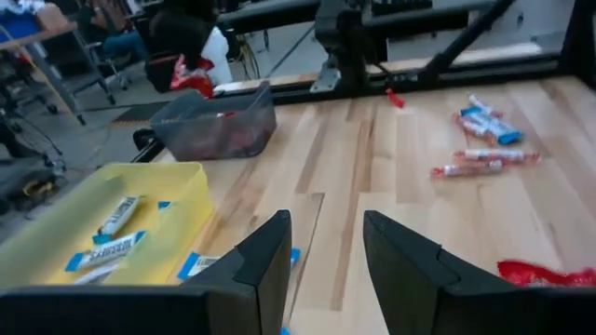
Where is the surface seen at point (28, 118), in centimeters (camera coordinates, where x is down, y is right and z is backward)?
(-66.0, -348.7, -382.1)

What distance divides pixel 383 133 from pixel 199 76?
28.7 cm

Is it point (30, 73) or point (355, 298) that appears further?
point (30, 73)

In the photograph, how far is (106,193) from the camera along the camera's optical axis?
1.468 feet

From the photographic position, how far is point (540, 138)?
38.1 cm

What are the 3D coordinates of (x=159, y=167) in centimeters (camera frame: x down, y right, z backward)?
(-0.3, -19.3, -41.1)

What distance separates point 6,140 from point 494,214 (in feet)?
13.050

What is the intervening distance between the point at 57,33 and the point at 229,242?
167.95 inches

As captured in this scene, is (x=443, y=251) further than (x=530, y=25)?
No

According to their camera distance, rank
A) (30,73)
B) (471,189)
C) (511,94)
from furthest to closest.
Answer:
(30,73) → (511,94) → (471,189)

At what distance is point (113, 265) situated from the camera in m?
0.343

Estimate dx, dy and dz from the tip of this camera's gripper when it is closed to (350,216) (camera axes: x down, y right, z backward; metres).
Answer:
(0.034, 0.047, -0.238)

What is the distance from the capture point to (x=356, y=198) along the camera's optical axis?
0.368 m

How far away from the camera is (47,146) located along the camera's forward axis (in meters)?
3.109

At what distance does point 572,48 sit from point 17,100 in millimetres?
5075

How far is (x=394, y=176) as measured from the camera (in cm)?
38.6

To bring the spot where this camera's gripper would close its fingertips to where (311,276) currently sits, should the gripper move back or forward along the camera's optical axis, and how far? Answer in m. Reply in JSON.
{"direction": "forward", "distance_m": 0.185}

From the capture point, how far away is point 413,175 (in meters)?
0.380

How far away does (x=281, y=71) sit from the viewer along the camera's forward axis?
135.09 inches

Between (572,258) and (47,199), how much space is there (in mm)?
3075

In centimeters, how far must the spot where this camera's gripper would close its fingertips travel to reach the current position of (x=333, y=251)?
21.5

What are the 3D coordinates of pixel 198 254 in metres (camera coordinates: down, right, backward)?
(0.096, -0.115, -0.341)

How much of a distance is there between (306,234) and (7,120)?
169.80 inches

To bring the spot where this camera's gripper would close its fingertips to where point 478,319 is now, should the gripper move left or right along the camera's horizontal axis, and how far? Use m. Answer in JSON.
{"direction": "right", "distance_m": 0.018}

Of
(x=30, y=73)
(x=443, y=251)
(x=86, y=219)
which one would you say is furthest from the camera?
(x=30, y=73)

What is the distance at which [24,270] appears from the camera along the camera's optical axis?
358mm

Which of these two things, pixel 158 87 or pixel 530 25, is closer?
pixel 530 25
